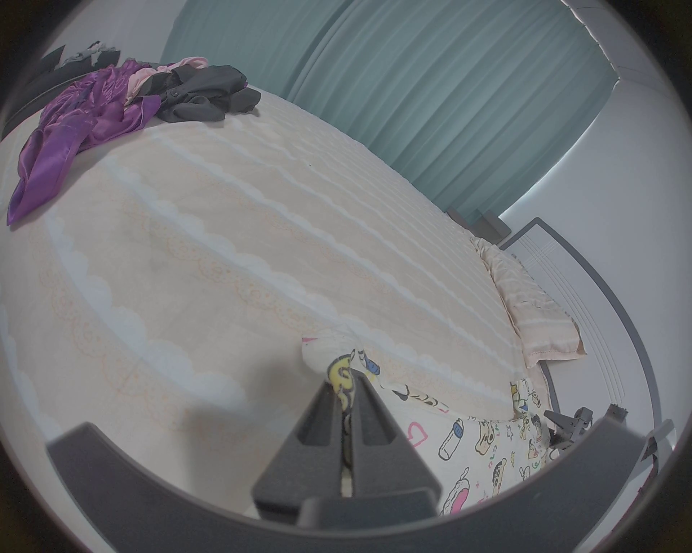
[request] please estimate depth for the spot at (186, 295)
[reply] 8.4 cm.
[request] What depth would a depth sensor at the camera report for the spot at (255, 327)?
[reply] 9.8 cm.
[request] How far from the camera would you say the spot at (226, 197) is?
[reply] 14.3 cm.
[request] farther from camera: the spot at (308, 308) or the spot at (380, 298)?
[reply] The spot at (380, 298).
